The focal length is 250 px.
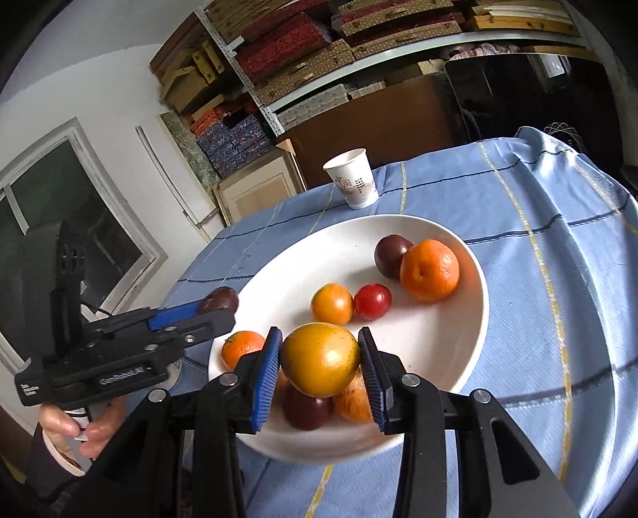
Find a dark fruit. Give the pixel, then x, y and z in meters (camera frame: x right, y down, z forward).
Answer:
(306, 407), at (-0.009, 0.083, 0.134)

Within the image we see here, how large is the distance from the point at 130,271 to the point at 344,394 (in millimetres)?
1504

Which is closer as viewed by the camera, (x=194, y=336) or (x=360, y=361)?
(x=360, y=361)

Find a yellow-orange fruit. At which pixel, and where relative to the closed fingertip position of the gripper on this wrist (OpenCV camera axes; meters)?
(319, 360), offset (-0.001, 0.001, -0.030)

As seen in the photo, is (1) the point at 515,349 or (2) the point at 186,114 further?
(2) the point at 186,114

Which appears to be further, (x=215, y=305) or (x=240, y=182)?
(x=240, y=182)

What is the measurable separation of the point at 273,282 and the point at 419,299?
17.7cm

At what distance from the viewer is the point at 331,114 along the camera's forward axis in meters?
1.019

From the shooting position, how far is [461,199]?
0.912ft

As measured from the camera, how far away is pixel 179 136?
1.281 metres

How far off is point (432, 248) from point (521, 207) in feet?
0.560

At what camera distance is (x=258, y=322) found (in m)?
0.271

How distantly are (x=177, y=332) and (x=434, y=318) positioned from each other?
0.183 meters

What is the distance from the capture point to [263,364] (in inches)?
3.45

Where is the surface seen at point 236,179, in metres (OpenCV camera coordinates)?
(-0.520, -0.572, 1.379)

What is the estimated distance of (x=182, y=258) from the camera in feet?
4.423

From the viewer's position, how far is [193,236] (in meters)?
1.425

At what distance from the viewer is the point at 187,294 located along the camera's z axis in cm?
47.0

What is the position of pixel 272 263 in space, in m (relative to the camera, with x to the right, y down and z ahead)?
(-0.061, -0.011, 0.305)
